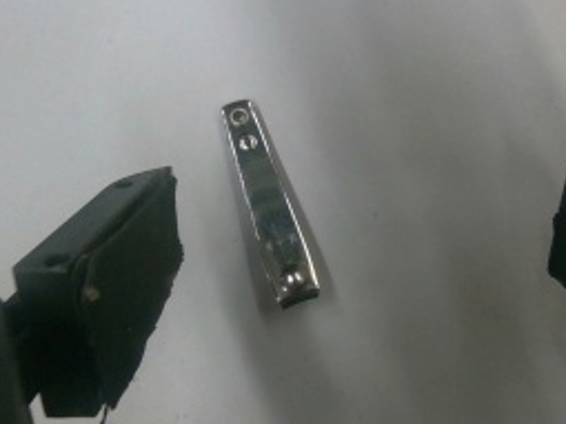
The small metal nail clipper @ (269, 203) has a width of 1.2 cm.
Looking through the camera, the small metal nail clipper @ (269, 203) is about 12.8 cm away.
